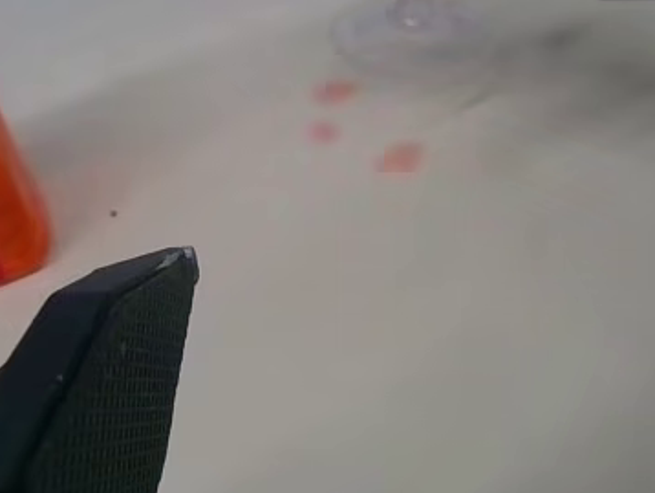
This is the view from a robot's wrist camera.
Input: What is the depth value of the point at [580, 165]? Use inches.
Output: 10.6
Input: I need to know which is nearer the camera, the point at [123, 273] or the point at [522, 182].
Output: point at [123, 273]
Input: Find the depth of the point at [452, 171]. Use inches.
Output: 10.8
Input: If I drew a straight line from the point at [551, 171] to the point at [580, 165], how long would it be? Use inches.
Output: 0.5
Input: Give me the depth of the point at [551, 171]. Use inches.
Output: 10.6
